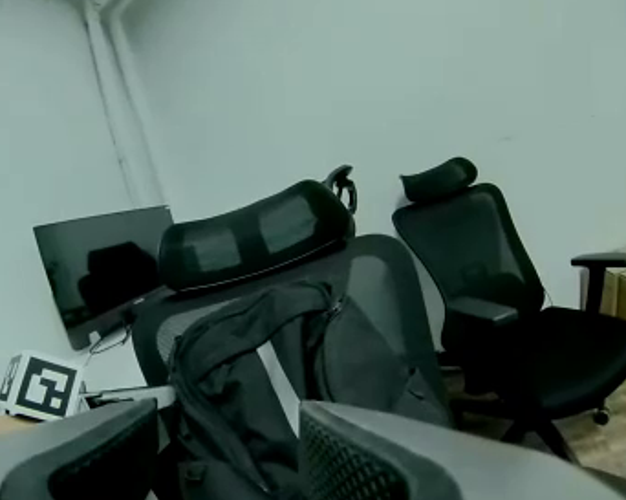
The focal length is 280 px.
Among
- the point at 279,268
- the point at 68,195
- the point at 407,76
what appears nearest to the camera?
the point at 279,268

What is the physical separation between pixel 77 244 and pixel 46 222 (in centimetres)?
30.9

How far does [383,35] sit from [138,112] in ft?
4.779

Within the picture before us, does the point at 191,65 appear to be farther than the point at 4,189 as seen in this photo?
Yes

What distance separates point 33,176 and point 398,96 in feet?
5.646

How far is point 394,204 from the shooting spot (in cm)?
143.9

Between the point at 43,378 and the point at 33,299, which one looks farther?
the point at 33,299

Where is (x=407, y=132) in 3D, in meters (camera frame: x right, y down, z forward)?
(0.478, -0.562, 1.362)

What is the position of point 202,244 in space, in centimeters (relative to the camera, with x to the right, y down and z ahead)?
(-21.2, -1.2, 50.8)

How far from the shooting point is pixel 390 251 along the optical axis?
1.786 ft

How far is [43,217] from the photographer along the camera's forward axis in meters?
0.768

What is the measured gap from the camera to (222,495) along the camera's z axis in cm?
23.6

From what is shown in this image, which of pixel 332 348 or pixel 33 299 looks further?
pixel 33 299

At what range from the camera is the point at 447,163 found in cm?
131.2

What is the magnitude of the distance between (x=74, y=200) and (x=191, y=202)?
69.6 centimetres

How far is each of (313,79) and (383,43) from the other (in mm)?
402

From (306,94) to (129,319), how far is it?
1392mm

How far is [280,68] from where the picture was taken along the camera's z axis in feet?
4.533

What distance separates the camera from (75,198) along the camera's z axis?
3.081ft

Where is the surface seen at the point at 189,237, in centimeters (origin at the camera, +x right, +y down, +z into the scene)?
(-23.8, -2.7, 50.4)

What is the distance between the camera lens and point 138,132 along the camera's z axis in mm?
1384

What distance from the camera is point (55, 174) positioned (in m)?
0.855

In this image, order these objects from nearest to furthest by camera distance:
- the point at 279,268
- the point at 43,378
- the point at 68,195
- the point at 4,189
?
the point at 43,378, the point at 279,268, the point at 4,189, the point at 68,195
